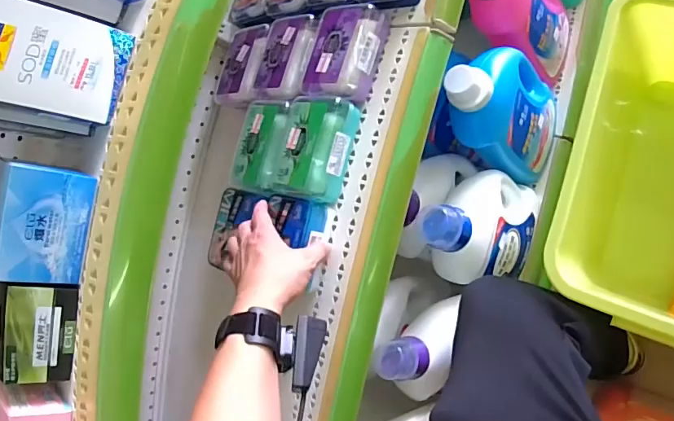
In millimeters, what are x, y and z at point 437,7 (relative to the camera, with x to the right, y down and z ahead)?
(104, -239, 539)

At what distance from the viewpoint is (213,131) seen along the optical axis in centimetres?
74.8

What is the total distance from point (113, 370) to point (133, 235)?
9.1 centimetres

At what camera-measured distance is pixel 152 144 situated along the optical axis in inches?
12.16

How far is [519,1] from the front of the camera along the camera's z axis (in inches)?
25.90

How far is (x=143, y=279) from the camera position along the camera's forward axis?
0.31 meters

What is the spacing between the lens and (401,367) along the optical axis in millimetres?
614

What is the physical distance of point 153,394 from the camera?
72.9cm

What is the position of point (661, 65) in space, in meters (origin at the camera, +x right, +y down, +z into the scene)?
(0.569, -0.300, 0.758)

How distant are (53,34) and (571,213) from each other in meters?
0.65

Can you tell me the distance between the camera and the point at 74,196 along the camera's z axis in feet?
1.08

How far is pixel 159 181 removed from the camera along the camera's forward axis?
309mm

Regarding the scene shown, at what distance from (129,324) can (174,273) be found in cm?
45.3

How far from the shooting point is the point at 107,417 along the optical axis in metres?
0.30

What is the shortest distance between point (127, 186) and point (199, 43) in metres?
0.10

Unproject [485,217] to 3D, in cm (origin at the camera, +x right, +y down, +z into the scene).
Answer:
(19.9, 0.7, 65.8)
